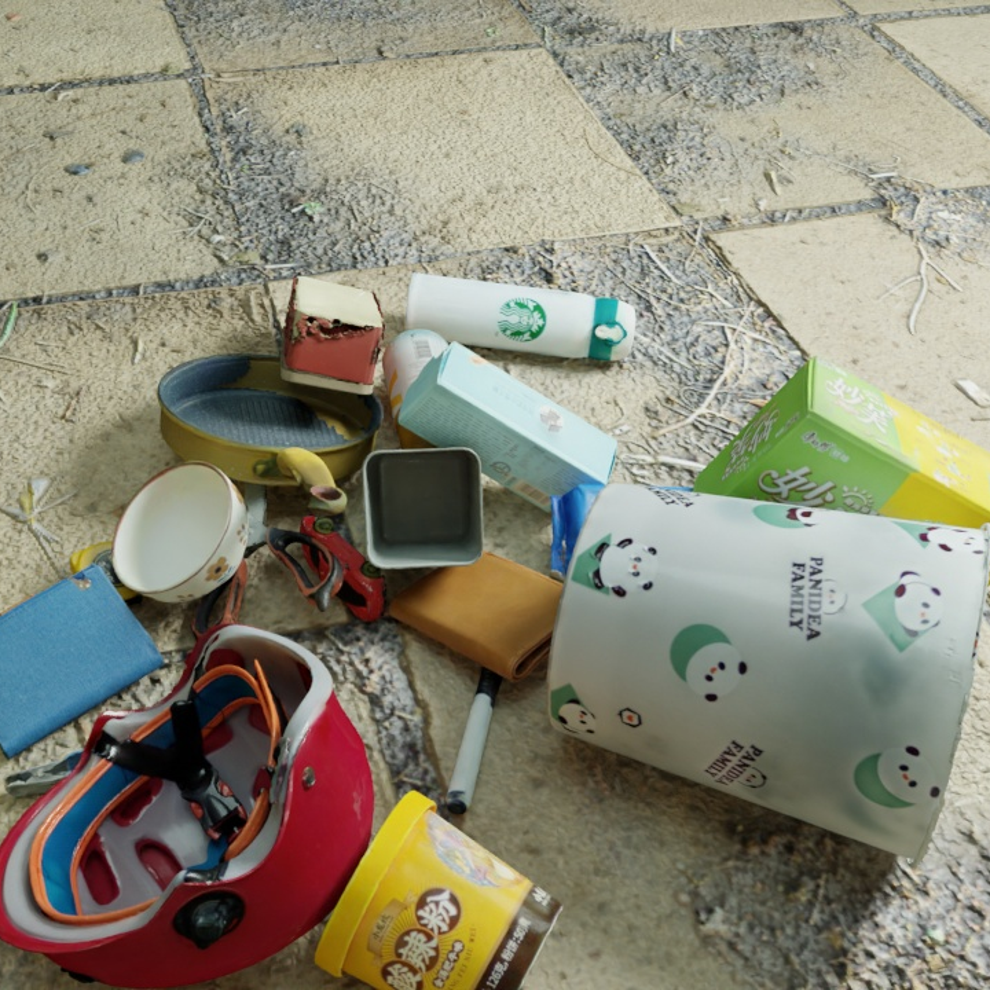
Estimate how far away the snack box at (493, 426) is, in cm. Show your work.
Edge pixels: (421, 369), (606, 483)
True size across the line of sight ≈ 18.2 cm
Size in the image = √((606 - 421)² + (483 - 369)²) = 217 px
Focal length ≈ 1260 px
Distance = focal length · true size / size in the image = 1260 · 18.2 / 217 = 105.7 cm
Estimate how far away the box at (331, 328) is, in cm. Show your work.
Edge pixels: (341, 284), (322, 388)
True size across the line of sight ≈ 9.8 cm
Size in the image = √((341 - 322)² + (388 - 284)²) = 106 px
Distance = focal length · true size / size in the image = 1260 · 9.8 / 106 = 116.5 cm
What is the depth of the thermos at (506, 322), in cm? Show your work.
Edge pixels: (406, 305), (634, 333)
True size across the line of sight ≈ 22.8 cm
Size in the image = √((634 - 406)² + (333 - 305)²) = 230 px
Distance = focal length · true size / size in the image = 1260 · 22.8 / 230 = 124.9 cm
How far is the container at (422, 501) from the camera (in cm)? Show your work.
Edge pixels: (422, 448), (422, 568)
True size across the line of sight ≈ 9.5 cm
Size in the image = 568 - 448 = 120 px
Distance = focal length · true size / size in the image = 1260 · 9.5 / 120 = 99.8 cm
